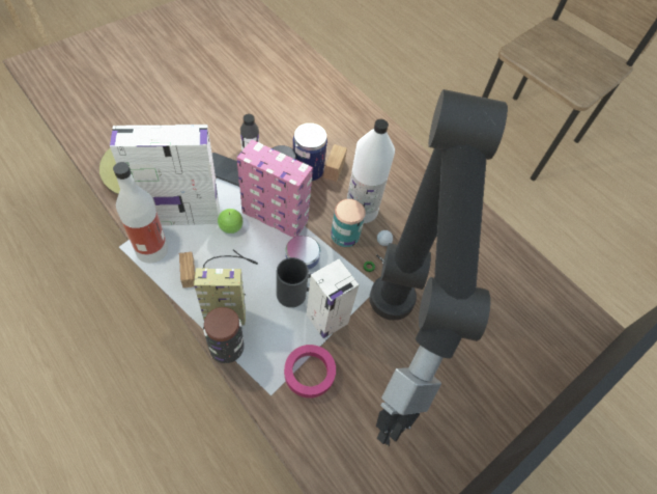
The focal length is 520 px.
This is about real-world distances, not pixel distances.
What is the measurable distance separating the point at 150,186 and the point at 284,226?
32.7 cm

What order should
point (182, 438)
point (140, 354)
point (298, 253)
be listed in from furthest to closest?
point (140, 354)
point (182, 438)
point (298, 253)

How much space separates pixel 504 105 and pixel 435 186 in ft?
0.544

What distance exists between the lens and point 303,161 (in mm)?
1356

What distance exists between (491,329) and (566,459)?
2.809 feet

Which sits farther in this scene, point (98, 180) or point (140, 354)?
point (140, 354)

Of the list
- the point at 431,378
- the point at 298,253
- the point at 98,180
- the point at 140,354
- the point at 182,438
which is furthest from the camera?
the point at 140,354

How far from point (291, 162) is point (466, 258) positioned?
54.3 centimetres

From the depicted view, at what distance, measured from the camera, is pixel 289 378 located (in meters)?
1.108

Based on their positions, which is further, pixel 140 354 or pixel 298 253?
pixel 140 354

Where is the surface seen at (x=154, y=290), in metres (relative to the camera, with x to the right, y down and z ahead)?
(-0.653, 0.162, 1.974)

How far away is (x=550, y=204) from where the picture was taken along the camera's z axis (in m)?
2.362

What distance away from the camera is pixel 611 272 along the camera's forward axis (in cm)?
219.4

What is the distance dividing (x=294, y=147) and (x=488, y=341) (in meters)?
0.670

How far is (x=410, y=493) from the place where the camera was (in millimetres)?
1031

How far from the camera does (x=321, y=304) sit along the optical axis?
3.551ft

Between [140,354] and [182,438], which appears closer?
[182,438]

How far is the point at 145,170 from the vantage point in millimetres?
1134

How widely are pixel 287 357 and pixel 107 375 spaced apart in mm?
958

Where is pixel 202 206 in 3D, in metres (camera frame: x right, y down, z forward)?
(-0.302, -0.098, 1.259)

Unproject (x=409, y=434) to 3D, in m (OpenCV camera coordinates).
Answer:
(0.169, 0.389, 1.092)

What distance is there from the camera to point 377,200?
1.302m

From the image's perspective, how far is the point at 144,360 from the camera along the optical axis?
1.828m
